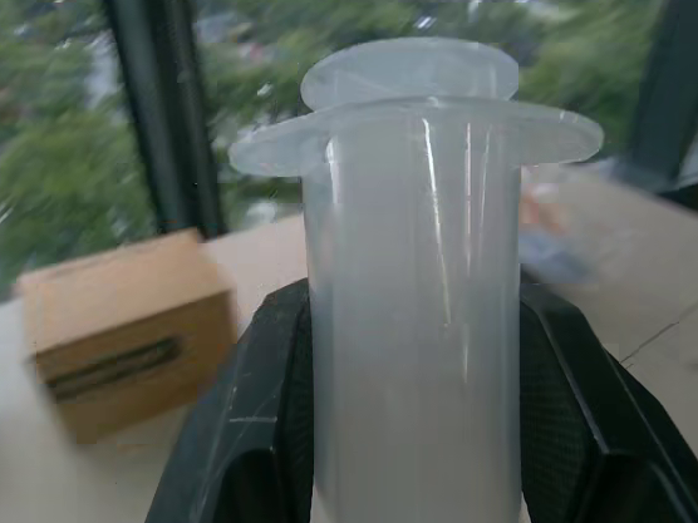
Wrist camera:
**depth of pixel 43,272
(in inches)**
About 14.8 in.

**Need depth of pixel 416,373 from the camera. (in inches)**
About 2.9 in.

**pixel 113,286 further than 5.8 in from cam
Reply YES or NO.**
YES.

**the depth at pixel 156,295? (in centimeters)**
About 35.1 cm.

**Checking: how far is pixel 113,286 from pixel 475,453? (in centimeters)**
About 34.4 cm.

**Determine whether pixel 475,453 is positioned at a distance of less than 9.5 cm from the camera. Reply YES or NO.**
YES.

